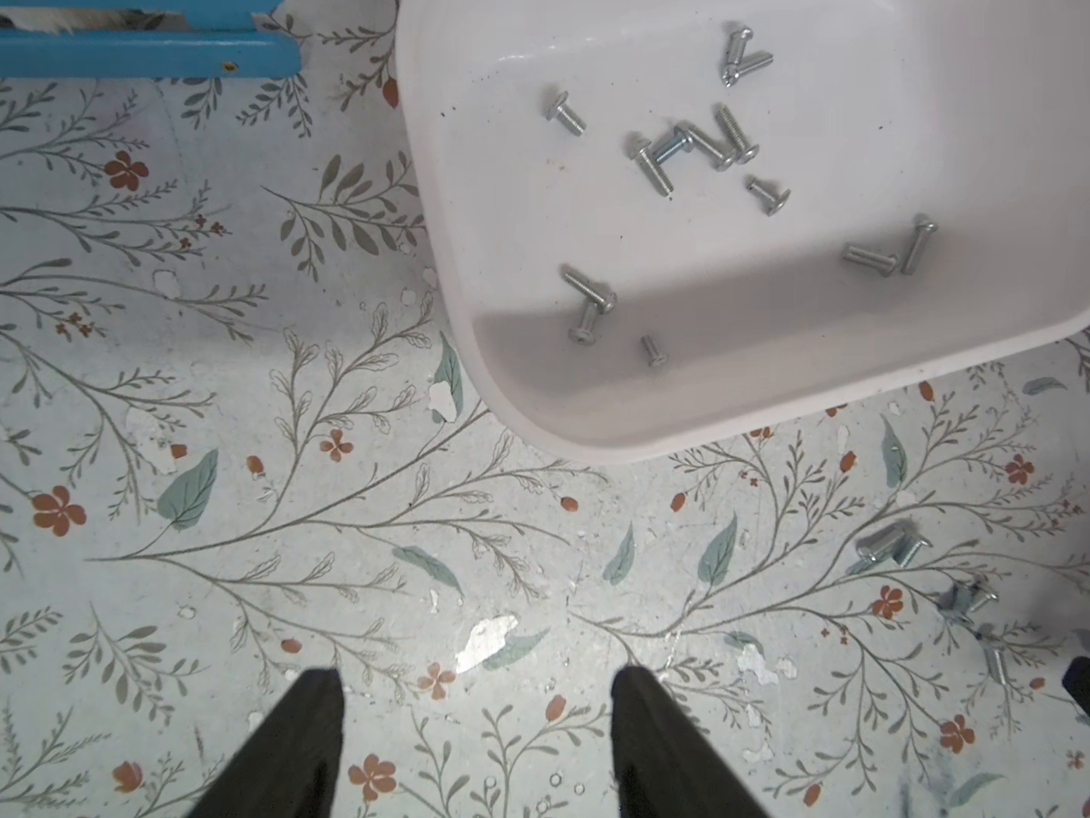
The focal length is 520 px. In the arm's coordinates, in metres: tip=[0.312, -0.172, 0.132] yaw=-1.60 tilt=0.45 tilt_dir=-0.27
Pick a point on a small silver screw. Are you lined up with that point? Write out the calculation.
Small silver screw: at (860, 256)
Spot straight below the gripper: (455, 518)
Offset right in the image ≈ 0.179 m
Offset up in the image ≈ 0.106 m
Image right, in the arm's axes = (cos(yaw), sin(yaw)) = (cos(-1.60), sin(-1.60)) = (-0.029, -1.000)
Image up, in the arm's axes = (-sin(yaw), cos(yaw)) = (1.000, -0.029)
Move = offset right × image right + offset up × image up = 0.179 × (-0.029, -1.000) + 0.106 × (1.000, -0.029) = (0.101, -0.182) m
New position = tip + move = (0.312, -0.172) + (0.101, -0.182) = (0.413, -0.354) m
Distance to move = √(0.101² + (-0.182)²) = 0.208 m
Lined up (within 0.02 m)? 0.208 ≥ 0.02, so no
